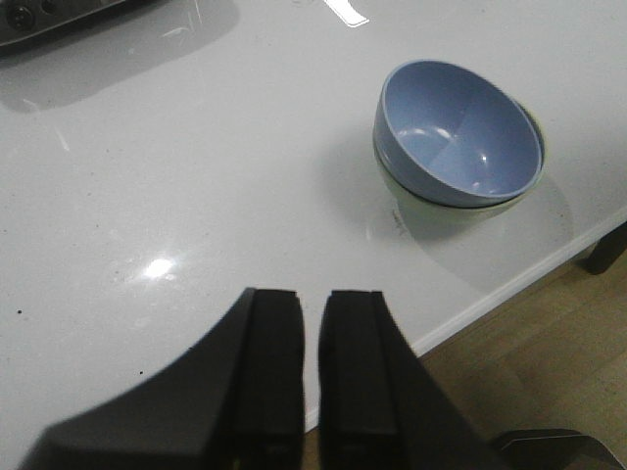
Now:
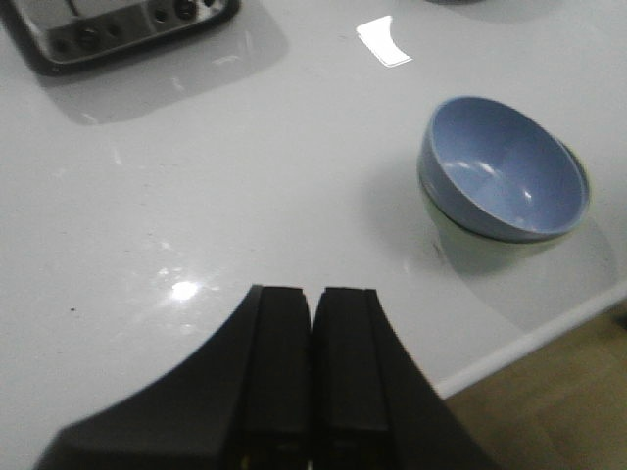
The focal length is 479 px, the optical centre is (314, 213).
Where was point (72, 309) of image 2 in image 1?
[19, 312]
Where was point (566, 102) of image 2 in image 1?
[519, 56]
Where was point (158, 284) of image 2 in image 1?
[109, 278]
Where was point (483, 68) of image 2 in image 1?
[435, 24]
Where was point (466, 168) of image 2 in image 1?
[422, 135]
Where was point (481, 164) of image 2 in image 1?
[437, 130]
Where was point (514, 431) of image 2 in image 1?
[484, 376]
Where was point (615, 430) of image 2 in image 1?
[579, 367]
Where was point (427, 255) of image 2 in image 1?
[387, 225]
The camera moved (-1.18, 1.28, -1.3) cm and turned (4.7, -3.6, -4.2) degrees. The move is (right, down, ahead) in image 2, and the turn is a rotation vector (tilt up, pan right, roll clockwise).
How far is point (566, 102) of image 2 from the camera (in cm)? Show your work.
In image 1: (519, 56)
Lens distortion: small
Without the rotation = (519, 56) rotated by (-4.7, 3.6, 4.2) degrees = (560, 111)
Parallax in y = 111 - 102 = 9 px, too small to triangulate
Estimated depth ~ 51.0 cm
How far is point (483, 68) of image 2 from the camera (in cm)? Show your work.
In image 1: (435, 24)
Lens distortion: small
Without the rotation = (435, 24) rotated by (-4.7, 3.6, 4.2) degrees = (476, 75)
Parallax in x = 476 - 483 = -7 px, too small to triangulate
Estimated depth ~ 55.0 cm
